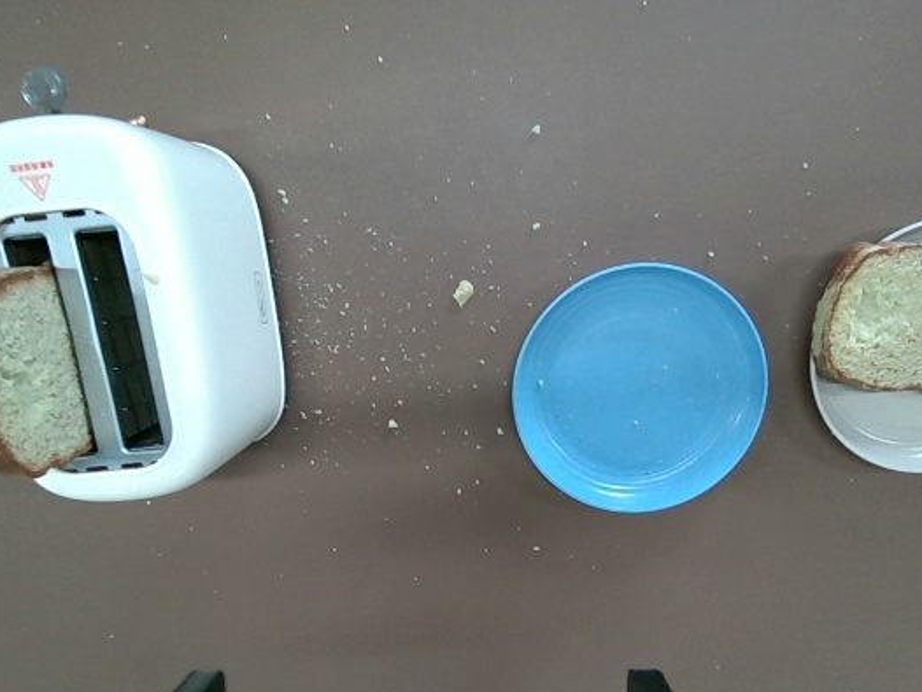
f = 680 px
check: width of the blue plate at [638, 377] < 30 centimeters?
Yes.
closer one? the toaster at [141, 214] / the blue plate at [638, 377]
Pretty sure it's the toaster.
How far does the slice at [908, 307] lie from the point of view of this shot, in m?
Roughly 0.495 meters.
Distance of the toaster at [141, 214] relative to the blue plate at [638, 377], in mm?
About 367 millimeters, straight-line.
